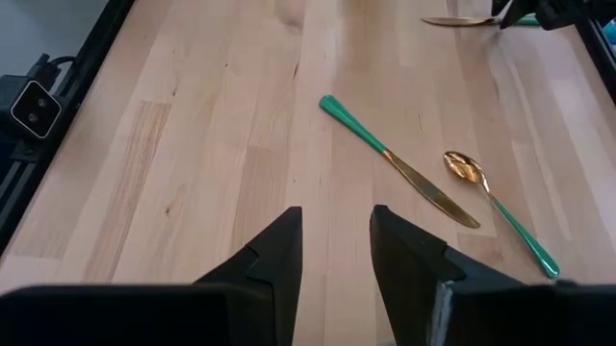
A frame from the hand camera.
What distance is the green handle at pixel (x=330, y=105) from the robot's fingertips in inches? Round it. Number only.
12
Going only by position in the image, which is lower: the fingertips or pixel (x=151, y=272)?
pixel (x=151, y=272)
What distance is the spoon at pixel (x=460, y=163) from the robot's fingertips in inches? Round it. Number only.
12
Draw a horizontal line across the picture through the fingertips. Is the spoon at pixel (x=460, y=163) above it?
yes
